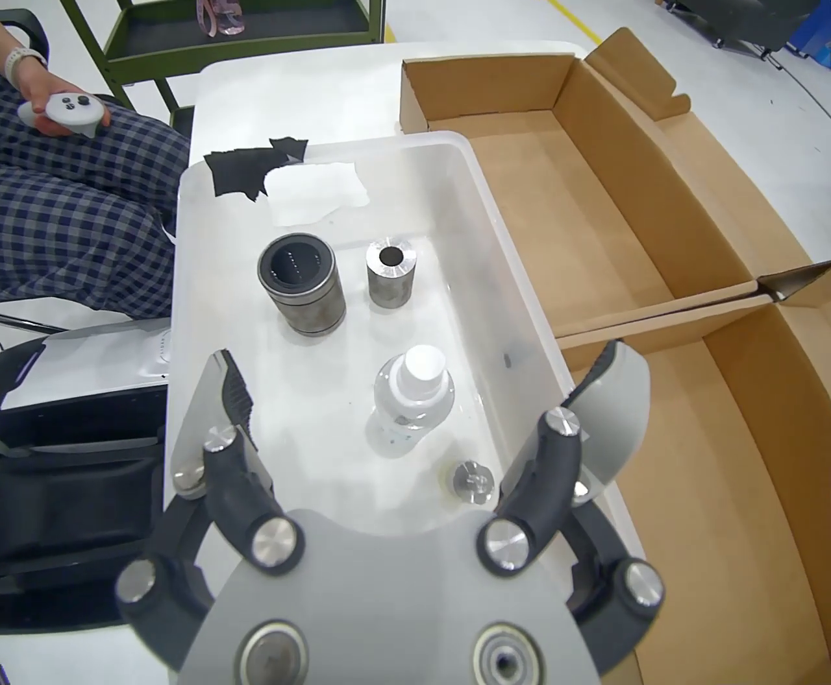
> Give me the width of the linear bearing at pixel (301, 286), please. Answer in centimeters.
4.8 cm
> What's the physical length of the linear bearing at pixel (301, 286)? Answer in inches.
3.1 in
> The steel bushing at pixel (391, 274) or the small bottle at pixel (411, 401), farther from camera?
the steel bushing
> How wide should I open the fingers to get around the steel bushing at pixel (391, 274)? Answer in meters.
0.035 m
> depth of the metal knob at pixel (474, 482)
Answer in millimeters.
205 mm
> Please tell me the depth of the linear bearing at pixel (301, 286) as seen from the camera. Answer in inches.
7.9 in
